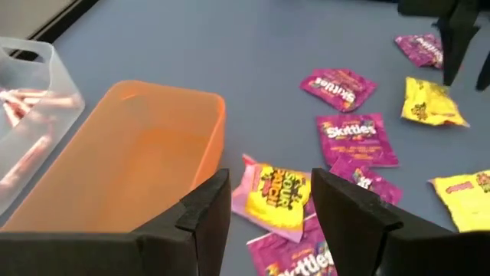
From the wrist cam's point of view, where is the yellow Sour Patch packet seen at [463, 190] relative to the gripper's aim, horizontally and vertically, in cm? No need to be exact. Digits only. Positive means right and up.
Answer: 21, -8
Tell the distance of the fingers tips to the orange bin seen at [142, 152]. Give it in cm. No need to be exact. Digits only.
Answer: 22
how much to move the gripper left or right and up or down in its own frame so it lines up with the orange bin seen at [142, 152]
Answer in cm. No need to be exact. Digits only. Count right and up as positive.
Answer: -13, -6
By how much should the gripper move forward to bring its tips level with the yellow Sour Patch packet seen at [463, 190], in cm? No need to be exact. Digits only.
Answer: 12
